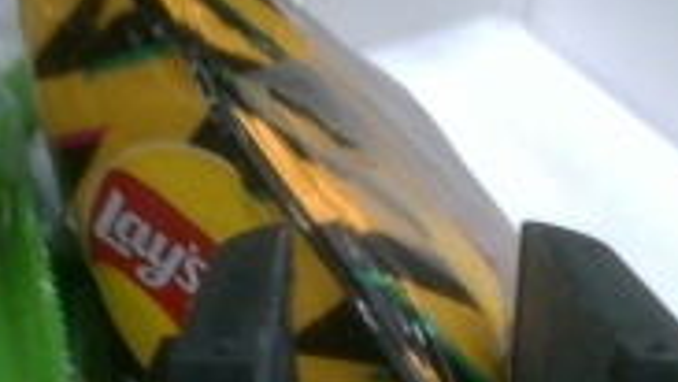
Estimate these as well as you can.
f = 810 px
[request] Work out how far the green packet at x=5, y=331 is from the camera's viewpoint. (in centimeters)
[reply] I'd estimate 16.4 cm.
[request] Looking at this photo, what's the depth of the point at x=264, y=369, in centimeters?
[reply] The point at x=264, y=369 sits about 7.2 cm away.
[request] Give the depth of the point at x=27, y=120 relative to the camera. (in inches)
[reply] Close to 7.6 in.
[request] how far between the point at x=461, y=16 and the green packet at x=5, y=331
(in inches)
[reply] About 14.9 in.
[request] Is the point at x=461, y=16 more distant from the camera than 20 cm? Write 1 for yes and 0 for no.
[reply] 1
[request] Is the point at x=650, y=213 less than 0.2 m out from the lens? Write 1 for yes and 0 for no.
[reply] 0
